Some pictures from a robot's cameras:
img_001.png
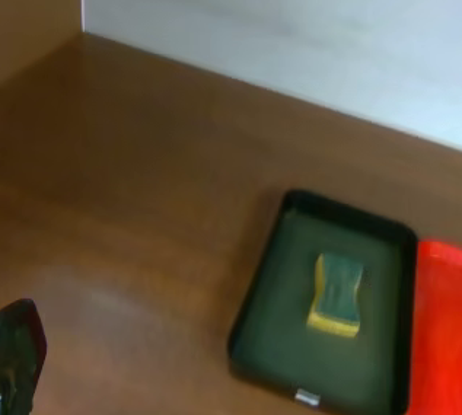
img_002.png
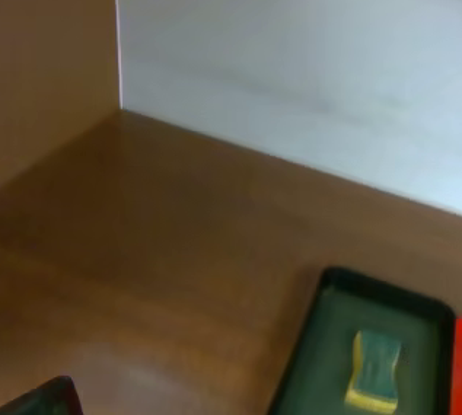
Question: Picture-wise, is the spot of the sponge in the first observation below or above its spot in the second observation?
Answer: above

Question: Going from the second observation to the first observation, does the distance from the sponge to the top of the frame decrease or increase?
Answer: decrease

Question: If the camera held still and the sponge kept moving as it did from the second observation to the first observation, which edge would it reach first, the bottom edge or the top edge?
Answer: the top edge

